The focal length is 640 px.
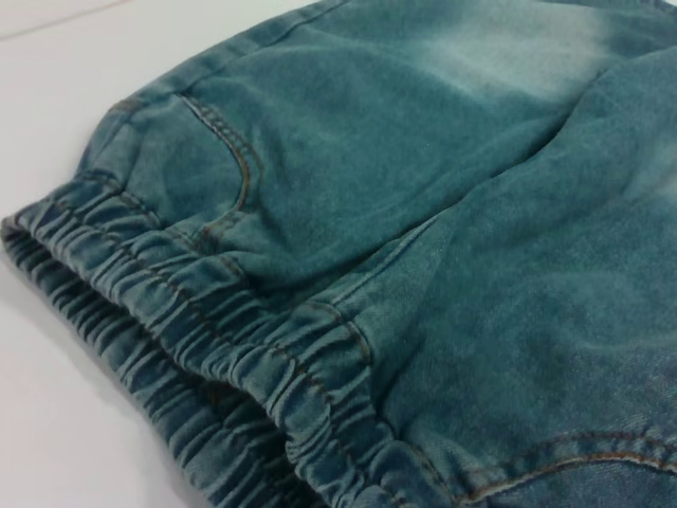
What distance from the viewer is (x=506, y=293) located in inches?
10.79

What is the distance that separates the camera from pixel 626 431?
0.764 feet

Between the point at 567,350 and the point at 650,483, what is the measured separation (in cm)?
5.3

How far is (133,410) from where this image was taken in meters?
0.23

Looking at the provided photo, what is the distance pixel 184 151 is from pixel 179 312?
9.9 cm

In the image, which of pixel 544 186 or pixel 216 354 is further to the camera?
pixel 544 186

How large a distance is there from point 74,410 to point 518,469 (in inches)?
6.15

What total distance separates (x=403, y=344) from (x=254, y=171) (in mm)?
113

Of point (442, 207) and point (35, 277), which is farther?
point (442, 207)

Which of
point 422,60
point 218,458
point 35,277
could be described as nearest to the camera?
point 218,458

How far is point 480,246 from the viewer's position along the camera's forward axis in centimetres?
28.8

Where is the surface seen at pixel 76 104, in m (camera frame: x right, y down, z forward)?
(-0.129, -0.078, 0.330)

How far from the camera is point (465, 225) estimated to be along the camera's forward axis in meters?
0.29

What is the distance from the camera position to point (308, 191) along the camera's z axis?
0.30 metres

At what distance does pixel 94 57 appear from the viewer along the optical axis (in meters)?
0.36

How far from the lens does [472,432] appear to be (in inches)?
9.11

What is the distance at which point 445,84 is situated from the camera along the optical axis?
38.6 centimetres

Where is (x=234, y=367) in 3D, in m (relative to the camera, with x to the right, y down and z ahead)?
(-0.034, 0.038, 0.223)

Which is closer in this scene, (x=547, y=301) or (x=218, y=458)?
(x=218, y=458)

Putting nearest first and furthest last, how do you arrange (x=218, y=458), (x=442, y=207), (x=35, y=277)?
(x=218, y=458) < (x=35, y=277) < (x=442, y=207)

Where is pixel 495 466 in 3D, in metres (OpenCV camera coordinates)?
(0.057, 0.072, 0.224)

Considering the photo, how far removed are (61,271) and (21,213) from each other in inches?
1.08

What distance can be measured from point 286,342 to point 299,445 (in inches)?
1.46
